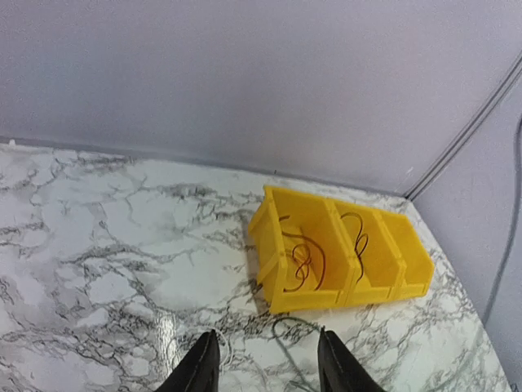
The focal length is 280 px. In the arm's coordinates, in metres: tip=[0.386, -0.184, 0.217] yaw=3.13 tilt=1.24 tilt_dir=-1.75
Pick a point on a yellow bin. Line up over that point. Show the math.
Yellow bin: at (314, 267)
Where the gripper would land: (178, 385)
Gap right in the image ≈ 0.190 m
Gap up in the image ≈ 0.199 m
Image right, in the arm's axes = (cos(yaw), sin(yaw)) = (cos(3.13), sin(3.13)) = (-1.000, 0.012)
Image up, in the arm's axes = (-sin(yaw), cos(yaw)) = (-0.012, -1.000)
Move = gap right × image right + gap up × image up = 0.190 × (-1.000, 0.012) + 0.199 × (-0.012, -1.000) = (-0.192, -0.197) m
Target = tip + move = (0.386, -0.184) + (-0.192, -0.197) = (0.194, -0.381) m
Length of the move = √((-0.192)² + (-0.197)²) = 0.275 m
Already lined up (within 0.02 m)? 0.275 ≥ 0.02, so no
